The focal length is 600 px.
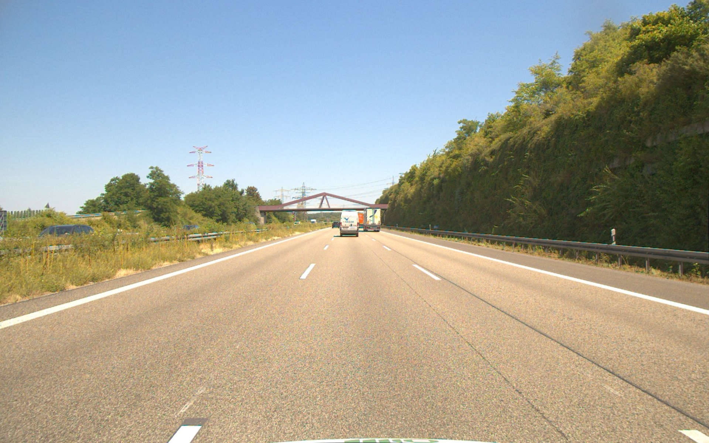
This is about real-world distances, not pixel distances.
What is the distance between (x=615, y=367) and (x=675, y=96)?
22.3 metres

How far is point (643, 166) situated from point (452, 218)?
4546cm

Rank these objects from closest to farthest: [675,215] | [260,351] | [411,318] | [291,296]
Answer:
[260,351], [411,318], [291,296], [675,215]

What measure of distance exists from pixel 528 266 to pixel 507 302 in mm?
9688

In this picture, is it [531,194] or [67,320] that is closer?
[67,320]

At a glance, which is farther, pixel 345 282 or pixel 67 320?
pixel 345 282

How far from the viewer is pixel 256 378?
19.1ft

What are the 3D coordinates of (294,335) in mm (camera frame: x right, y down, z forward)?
(-892, 1512, 8024)

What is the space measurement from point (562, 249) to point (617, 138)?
6.29m

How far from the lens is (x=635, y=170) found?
2619cm

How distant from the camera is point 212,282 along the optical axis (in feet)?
49.1

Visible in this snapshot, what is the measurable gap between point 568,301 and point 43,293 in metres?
10.6

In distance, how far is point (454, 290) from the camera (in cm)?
1357

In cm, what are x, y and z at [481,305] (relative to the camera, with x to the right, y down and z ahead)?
(226, 156, 1112)

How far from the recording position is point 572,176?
35.4 metres

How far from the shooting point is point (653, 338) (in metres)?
8.05

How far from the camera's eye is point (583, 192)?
32940 millimetres

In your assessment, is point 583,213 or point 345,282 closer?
point 345,282

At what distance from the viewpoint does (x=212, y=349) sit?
7050 millimetres

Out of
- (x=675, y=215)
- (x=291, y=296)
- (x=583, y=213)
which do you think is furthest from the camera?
(x=583, y=213)

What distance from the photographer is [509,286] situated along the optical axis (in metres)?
14.4

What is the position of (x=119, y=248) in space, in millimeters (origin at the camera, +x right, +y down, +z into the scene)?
(-7944, 964, 19622)

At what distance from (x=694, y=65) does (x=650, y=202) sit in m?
5.62
